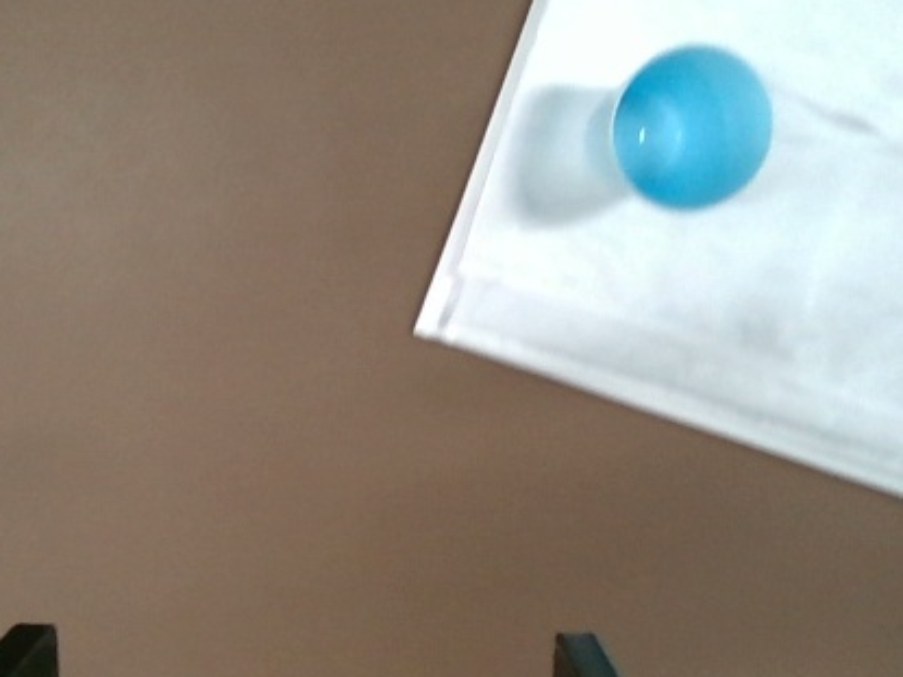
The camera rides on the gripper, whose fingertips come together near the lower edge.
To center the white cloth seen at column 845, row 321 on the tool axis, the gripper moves 29.2 centimeters right and 5.2 centimeters up.
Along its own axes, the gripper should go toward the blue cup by 18.0 centimeters right and 15.8 centimeters up.
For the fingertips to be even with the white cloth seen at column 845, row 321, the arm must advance 33.0 centimeters.
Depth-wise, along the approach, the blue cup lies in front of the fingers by 28.4 centimeters.
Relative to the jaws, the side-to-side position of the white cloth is 29.2 centimeters right.
